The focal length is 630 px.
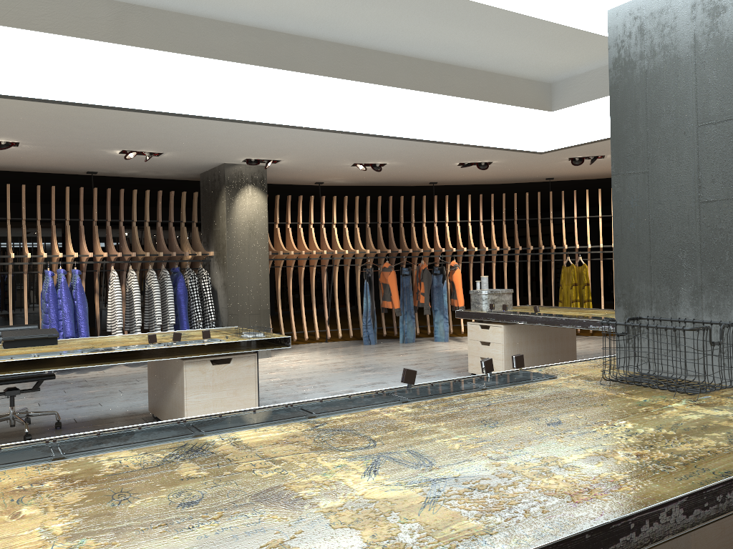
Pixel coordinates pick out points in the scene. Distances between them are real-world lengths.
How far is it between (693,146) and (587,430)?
1.51 m

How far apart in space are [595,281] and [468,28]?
1663 centimetres

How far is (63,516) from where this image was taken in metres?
1.41

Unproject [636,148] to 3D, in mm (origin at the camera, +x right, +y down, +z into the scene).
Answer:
(1296, -554, 3044)

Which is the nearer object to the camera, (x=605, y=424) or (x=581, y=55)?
(x=605, y=424)

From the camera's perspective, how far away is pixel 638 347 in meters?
3.05

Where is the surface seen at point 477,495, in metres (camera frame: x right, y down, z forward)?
(0.26, 0.54, 1.48)

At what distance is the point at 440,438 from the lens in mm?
1972

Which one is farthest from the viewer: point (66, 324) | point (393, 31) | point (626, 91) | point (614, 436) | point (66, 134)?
point (66, 324)

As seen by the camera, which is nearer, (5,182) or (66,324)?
(66,324)

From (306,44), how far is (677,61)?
2.21 meters

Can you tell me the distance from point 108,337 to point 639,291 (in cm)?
407

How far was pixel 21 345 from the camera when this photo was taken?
15.2ft

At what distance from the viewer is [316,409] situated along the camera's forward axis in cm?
237

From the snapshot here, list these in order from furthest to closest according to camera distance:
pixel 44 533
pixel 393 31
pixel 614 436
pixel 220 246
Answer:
pixel 220 246 > pixel 393 31 > pixel 614 436 > pixel 44 533

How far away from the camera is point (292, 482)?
63.1 inches

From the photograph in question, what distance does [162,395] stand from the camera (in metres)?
5.14

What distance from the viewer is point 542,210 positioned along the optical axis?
1981cm

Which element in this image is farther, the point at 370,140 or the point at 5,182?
the point at 5,182

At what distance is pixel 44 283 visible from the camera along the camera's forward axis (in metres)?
8.32

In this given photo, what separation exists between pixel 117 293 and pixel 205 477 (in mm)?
7285

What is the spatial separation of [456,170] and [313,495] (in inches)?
352

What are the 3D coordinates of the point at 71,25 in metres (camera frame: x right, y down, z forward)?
(-1.56, -1.26, 3.34)
